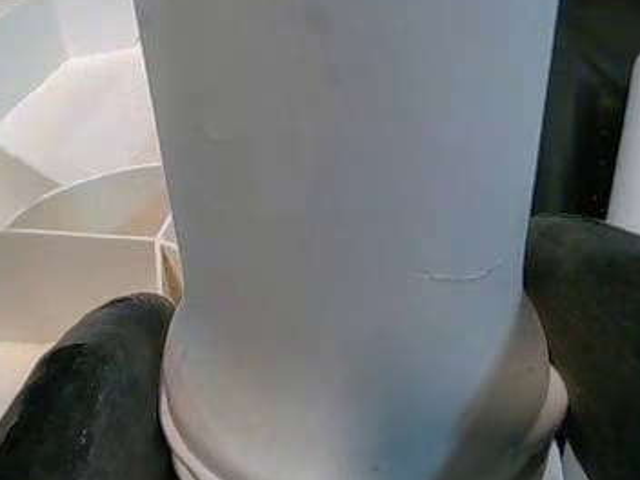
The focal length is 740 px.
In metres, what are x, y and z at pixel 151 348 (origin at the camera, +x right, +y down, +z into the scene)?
(-0.018, 0.012, 0.080)

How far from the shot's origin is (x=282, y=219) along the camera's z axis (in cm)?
6.1

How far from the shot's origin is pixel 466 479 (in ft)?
0.240

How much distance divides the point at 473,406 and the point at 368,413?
10 mm

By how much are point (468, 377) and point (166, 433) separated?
3.0cm

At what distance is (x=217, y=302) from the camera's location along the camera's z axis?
0.226ft

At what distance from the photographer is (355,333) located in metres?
0.067

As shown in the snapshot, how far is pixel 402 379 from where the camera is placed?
2.74 inches

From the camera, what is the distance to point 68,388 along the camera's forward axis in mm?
71

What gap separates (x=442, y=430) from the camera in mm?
72

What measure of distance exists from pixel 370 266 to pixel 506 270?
0.051ft

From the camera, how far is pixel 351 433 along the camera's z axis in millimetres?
71

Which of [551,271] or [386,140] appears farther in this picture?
[551,271]

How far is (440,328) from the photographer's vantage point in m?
0.068

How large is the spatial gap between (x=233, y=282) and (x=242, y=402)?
1.3 cm

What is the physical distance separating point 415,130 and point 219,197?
17 millimetres

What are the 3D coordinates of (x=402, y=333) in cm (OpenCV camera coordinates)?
(0.7, 0.8, 6.7)

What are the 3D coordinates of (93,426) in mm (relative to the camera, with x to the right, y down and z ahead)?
(-21, 17, 67)

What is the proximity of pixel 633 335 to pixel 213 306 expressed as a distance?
39 mm
